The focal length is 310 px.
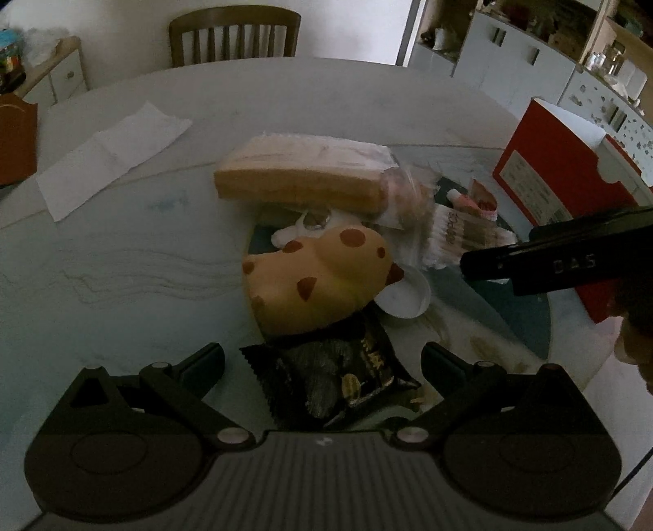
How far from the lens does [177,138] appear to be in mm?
258

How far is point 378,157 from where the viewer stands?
0.199 metres

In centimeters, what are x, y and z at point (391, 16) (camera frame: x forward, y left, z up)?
(92.2, -28.2, 107.1)

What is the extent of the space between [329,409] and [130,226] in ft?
0.614

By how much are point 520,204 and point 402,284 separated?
0.661 ft

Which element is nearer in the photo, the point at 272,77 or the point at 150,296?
the point at 150,296

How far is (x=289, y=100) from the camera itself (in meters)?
0.326

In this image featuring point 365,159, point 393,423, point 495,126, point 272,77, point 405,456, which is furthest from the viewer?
point 495,126

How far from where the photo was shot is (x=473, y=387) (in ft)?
0.256

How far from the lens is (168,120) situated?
27.6cm

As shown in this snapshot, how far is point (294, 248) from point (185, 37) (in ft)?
3.612

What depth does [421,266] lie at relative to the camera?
0.209 meters

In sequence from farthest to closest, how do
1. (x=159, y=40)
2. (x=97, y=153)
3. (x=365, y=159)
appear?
(x=159, y=40), (x=97, y=153), (x=365, y=159)

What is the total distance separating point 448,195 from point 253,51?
1.028 metres

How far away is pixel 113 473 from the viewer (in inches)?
1.51

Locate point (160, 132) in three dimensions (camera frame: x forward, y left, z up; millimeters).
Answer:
(261, 170, 145)

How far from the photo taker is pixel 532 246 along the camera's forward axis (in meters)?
0.123

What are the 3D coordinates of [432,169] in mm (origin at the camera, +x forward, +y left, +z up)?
(285, -110, 105)

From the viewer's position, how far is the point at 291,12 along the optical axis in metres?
0.747

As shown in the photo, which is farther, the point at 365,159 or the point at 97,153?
the point at 97,153

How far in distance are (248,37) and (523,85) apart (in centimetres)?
186.8

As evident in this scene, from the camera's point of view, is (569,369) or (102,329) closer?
(102,329)

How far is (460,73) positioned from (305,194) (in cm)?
270.7
